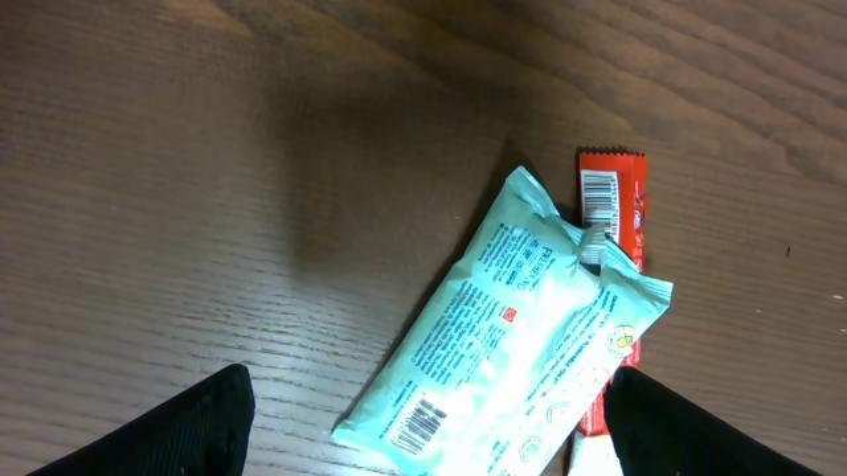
To line the hand up with the red bar, how far left or right, and how far up or down?
Answer: The move is 8.2 centimetres to the right and 0.7 centimetres up.
In the direction the gripper is pointing, how far off is the teal packet?
Answer: About 5.9 centimetres along the axis.
Does the teal packet sit on the left-hand side of the gripper in this picture? Reply YES or NO.
Answer: NO
With 15 centimetres more along my pointing direction, would I still be short of the red bar? Reply YES or NO.
Answer: NO
